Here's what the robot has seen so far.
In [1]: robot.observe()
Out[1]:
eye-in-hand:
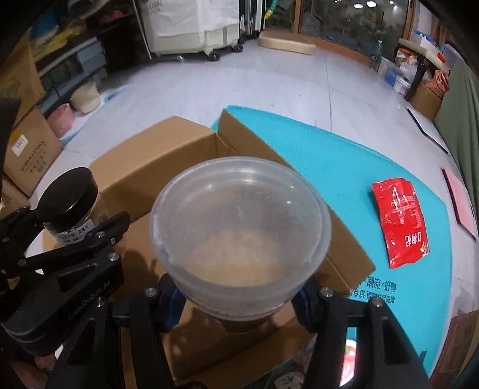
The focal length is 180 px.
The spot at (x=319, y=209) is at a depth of 7.3cm.
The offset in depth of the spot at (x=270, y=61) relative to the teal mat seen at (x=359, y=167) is 33.1cm.
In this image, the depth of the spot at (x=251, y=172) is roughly 8.7cm.
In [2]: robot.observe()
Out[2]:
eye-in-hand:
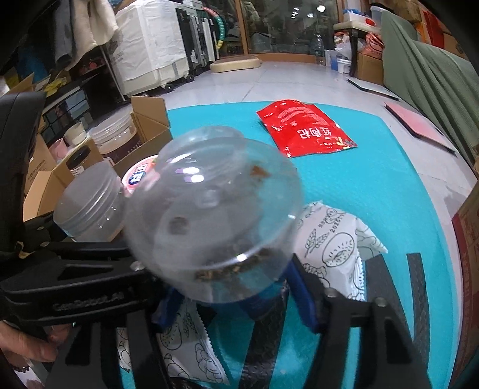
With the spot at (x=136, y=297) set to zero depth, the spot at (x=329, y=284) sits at 4.4cm.
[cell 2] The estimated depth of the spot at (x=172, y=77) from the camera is 81.5cm.
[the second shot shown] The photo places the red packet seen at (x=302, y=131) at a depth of 27.3cm.
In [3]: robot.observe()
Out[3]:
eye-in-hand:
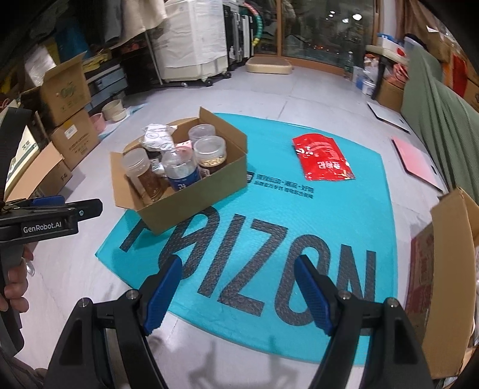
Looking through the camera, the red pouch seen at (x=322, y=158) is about 42.7cm away.
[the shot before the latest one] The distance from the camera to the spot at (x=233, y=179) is 7.5cm.
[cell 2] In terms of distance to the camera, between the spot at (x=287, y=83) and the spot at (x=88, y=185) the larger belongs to the spot at (x=287, y=83).
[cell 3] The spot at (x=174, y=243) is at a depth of 33.5cm.
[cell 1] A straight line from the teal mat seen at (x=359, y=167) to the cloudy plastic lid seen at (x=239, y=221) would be 33.2cm long.
